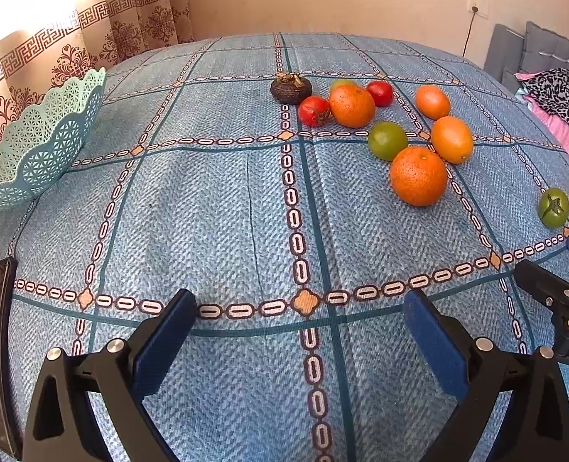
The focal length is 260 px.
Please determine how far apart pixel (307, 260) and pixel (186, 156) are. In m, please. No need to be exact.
approx 0.12 m
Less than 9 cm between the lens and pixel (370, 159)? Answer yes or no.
No.
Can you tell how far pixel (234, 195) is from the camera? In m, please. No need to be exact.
I'd say 0.16 m.
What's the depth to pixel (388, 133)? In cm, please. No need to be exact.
About 16 cm.
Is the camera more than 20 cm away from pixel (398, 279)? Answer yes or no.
No.
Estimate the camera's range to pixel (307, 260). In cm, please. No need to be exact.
Looks like 13 cm.
